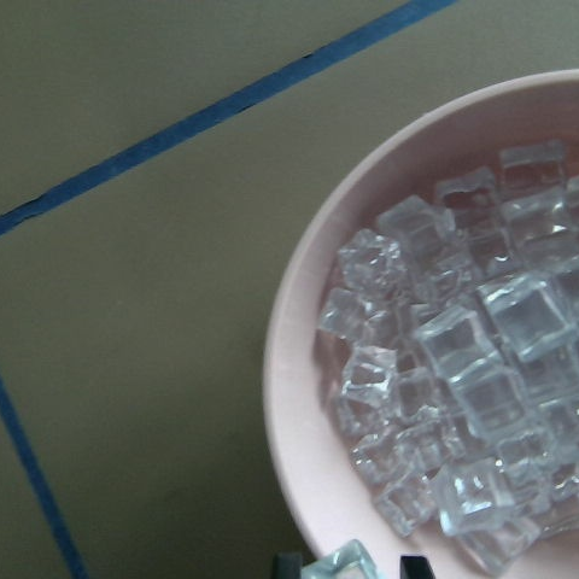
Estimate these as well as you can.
From which side should air be blown at the ice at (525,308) to move it toward the photo's middle, right or left?
A) left B) right
Answer:
B
Viewed in portrait after an anticlockwise quarter-turn, does the ice lie toward the top or bottom?
A) top B) bottom
Answer:
A
